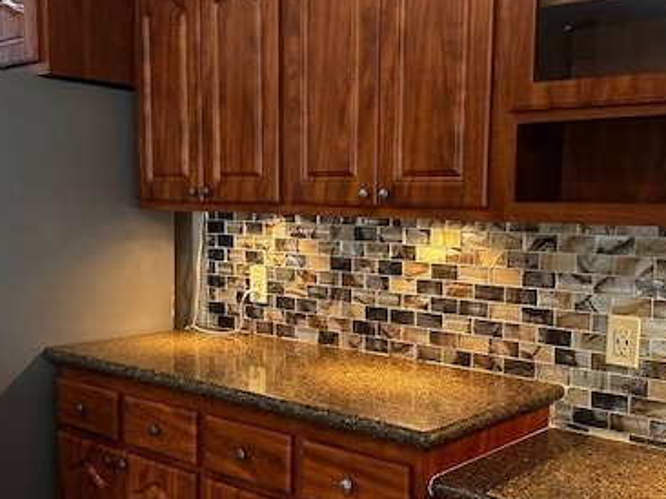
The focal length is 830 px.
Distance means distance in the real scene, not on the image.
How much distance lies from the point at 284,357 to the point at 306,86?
2.69 ft

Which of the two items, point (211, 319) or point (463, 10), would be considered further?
point (211, 319)

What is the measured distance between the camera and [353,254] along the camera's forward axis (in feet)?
8.66

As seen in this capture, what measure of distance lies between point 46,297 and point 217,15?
103 cm

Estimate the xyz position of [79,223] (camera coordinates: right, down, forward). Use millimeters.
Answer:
(-827, -84, 2751)

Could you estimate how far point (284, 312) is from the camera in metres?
2.85

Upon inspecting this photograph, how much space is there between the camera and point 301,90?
2346 millimetres

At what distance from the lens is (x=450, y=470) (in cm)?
180

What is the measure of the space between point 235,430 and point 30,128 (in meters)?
1.18

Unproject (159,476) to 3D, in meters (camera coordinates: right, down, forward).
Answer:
(-0.49, 0.65, 2.35)

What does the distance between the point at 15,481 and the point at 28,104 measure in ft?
3.86

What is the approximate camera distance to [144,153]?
285 cm

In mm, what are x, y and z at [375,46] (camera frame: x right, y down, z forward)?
(113, -525, 2164)

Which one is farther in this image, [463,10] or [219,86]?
[219,86]

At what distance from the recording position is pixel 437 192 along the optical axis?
6.75 feet

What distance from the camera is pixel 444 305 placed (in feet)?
7.91

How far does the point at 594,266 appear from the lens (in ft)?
6.84

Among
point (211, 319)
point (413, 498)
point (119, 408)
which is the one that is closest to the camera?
point (413, 498)

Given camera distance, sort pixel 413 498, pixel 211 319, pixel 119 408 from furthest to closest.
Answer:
pixel 211 319 > pixel 119 408 > pixel 413 498

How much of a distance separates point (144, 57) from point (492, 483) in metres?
1.83

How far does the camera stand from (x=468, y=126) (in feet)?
6.51

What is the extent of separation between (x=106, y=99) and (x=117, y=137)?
13 centimetres

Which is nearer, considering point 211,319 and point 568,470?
point 568,470
